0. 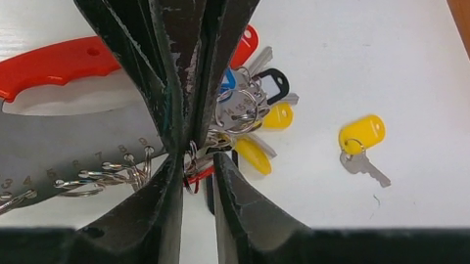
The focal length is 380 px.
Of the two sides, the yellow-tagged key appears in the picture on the right.
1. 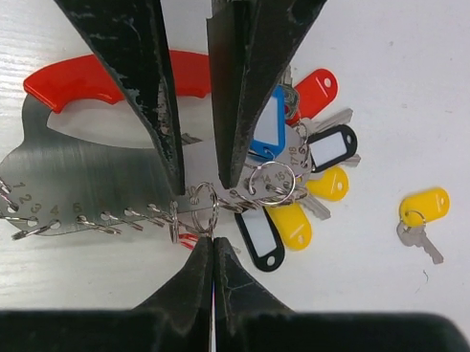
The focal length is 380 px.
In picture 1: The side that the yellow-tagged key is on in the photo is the right.
